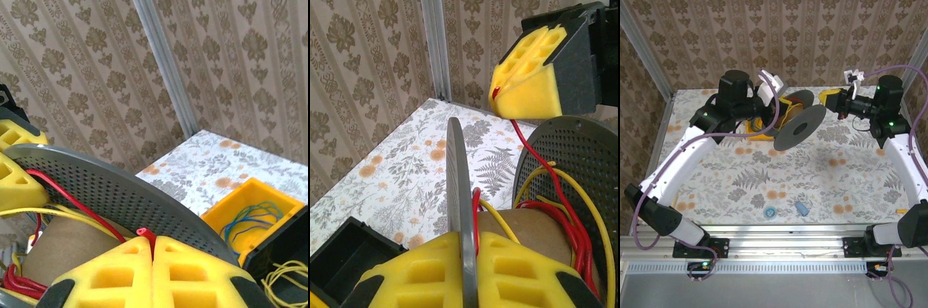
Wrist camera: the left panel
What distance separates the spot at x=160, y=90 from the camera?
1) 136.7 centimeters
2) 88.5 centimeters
2
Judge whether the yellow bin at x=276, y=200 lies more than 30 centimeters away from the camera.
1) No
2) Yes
2
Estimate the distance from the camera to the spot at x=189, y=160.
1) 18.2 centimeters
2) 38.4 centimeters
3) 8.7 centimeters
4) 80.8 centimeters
4
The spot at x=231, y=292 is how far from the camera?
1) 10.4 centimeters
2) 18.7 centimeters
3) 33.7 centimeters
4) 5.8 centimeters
4
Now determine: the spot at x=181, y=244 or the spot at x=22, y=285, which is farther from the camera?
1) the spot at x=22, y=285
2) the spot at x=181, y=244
1
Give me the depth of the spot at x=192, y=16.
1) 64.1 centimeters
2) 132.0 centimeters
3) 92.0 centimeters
1
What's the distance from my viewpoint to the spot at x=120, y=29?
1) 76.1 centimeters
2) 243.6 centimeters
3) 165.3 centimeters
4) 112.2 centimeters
1
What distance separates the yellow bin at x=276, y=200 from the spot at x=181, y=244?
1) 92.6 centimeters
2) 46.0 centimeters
2
